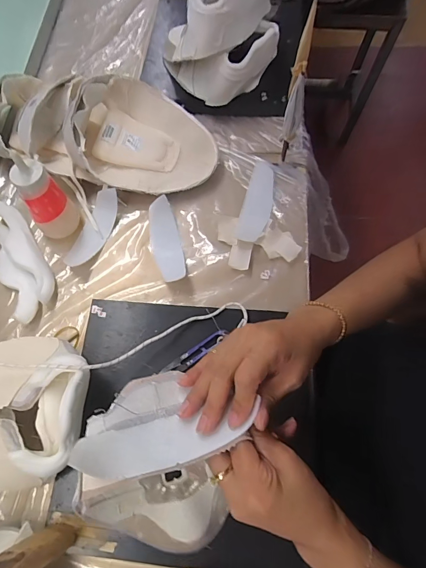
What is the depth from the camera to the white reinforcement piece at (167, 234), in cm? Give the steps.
Edge pixels: (156, 198), (173, 282)
Real span across the view ≈ 12.9 cm
Span in pixels = √((173 - 156)² + (282 - 198)²) = 86 px
Focal length ≈ 350 px
Depth = focal length × real span / span in pixels = 350 × 12.9 / 86 = 52.5 cm
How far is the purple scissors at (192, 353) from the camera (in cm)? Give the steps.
Edge pixels: (170, 371), (226, 330)
Real span across the view ≈ 9.2 cm
Span in pixels = √((226 - 170)² + (371 - 330)²) = 69 px
Depth = focal length × real span / span in pixels = 350 × 9.2 / 69 = 46.7 cm
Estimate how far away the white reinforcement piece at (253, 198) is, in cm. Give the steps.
Edge pixels: (269, 164), (245, 242)
Real span across the view ≈ 12.8 cm
Span in pixels = √((269 - 245)² + (242 - 164)²) = 82 px
Depth = focal length × real span / span in pixels = 350 × 12.8 / 82 = 54.6 cm
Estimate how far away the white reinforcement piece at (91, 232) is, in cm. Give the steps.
Edge pixels: (115, 188), (76, 267)
Real span across the view ≈ 13.8 cm
Span in pixels = √((115 - 76)² + (267 - 188)²) = 88 px
Depth = focal length × real span / span in pixels = 350 × 13.8 / 88 = 54.9 cm
